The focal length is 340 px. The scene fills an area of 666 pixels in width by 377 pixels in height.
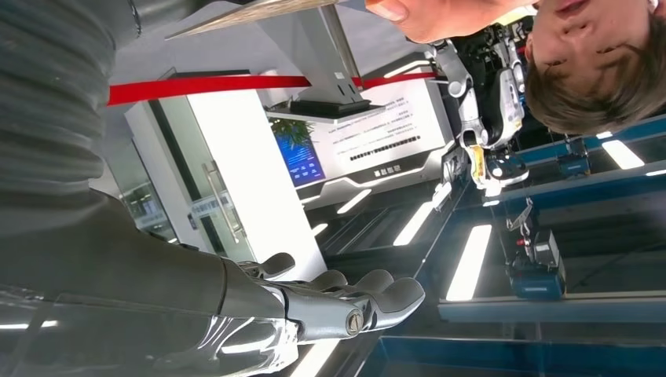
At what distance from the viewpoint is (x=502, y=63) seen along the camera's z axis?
188.9 cm

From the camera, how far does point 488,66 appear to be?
1.836 metres

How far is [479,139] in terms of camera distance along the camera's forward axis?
1765mm

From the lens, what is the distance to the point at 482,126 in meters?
1.755

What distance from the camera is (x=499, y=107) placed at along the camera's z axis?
177.0cm

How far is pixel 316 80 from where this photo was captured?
1.355 metres

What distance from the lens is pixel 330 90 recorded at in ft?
4.426
